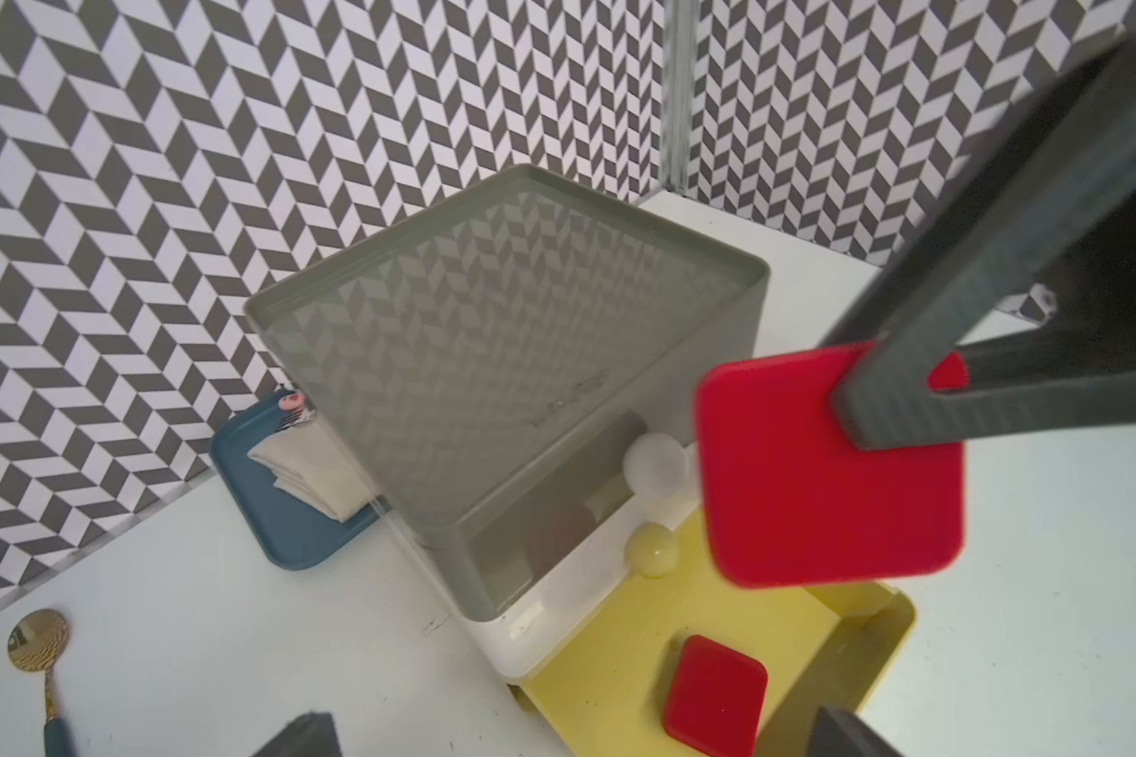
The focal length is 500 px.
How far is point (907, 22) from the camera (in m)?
0.513
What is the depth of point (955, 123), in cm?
52.4
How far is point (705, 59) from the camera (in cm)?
68.6
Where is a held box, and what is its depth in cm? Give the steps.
Pixel: (826, 497)
Opposite edges: (820, 349), (844, 582)
Apparent size = √((844 − 820)² + (582 − 349)²) = 234 px
Actual size ≈ 5.1 cm
Depth = focal length × actual size / apparent size = 500 × 5.1 / 234 = 10.9 cm
